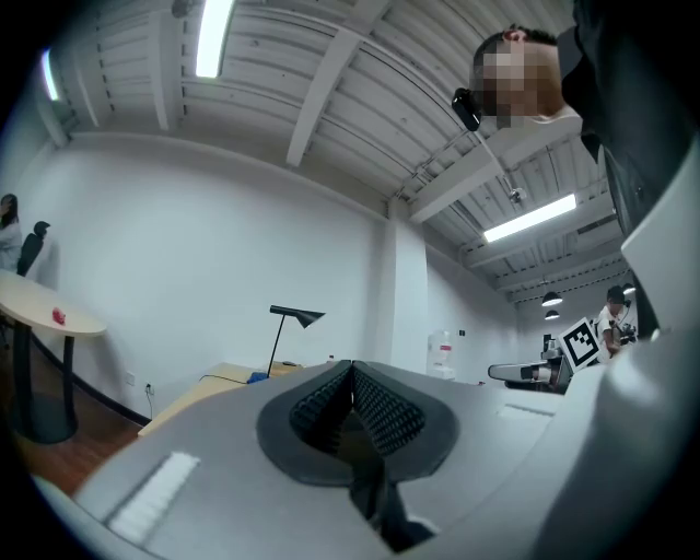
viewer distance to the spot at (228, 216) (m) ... 1.21
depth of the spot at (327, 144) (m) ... 1.54
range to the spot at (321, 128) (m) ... 1.37
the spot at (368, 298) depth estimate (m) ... 1.72
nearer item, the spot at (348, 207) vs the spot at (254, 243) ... spot at (254, 243)
